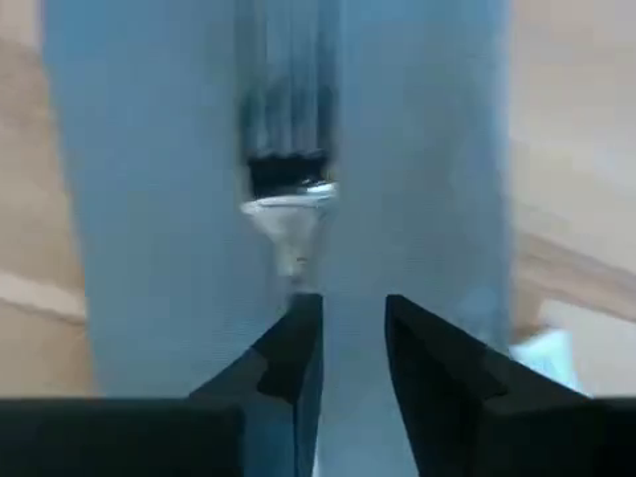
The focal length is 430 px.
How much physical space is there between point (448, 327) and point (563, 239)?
0.102 m

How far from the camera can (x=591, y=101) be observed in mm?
158

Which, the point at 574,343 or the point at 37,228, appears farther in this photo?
the point at 574,343

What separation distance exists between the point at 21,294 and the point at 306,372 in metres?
0.103

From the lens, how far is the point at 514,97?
151mm

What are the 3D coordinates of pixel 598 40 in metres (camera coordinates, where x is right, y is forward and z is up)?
(0.104, 0.157, 0.073)

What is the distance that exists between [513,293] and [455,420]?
102mm

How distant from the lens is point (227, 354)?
0.138 meters

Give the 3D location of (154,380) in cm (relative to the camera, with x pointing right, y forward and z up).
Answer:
(-5.1, 13.4, -4.5)

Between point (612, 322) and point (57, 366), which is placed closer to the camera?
point (57, 366)

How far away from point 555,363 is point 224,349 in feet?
0.406

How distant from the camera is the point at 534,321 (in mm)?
159

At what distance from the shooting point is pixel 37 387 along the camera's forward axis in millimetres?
128

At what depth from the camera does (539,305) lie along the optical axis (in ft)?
0.520

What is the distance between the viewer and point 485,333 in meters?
0.154

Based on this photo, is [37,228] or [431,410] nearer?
[431,410]

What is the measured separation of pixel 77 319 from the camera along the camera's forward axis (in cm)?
12.9
